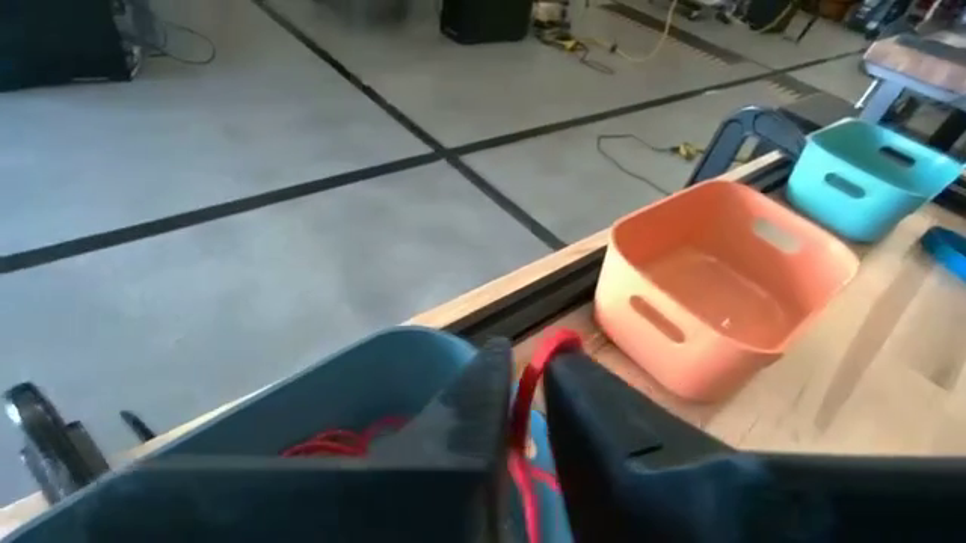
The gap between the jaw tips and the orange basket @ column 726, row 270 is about 29.1 centimetres.
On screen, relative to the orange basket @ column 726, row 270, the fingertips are lower.
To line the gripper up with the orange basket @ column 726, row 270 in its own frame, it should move 16.2 centimetres to the right and 6.1 centimetres down.
